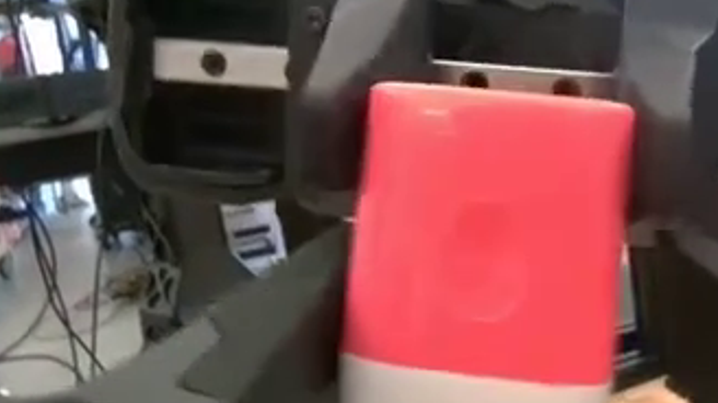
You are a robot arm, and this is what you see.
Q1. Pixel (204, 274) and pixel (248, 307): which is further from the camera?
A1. Pixel (204, 274).

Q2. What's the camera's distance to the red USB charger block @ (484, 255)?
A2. 0.086 m.

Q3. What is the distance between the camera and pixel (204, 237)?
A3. 0.491 m.

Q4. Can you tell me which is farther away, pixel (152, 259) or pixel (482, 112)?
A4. Pixel (152, 259).

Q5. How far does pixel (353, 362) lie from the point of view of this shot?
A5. 0.091 m.

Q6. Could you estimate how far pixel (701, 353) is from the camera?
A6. 0.089 m.

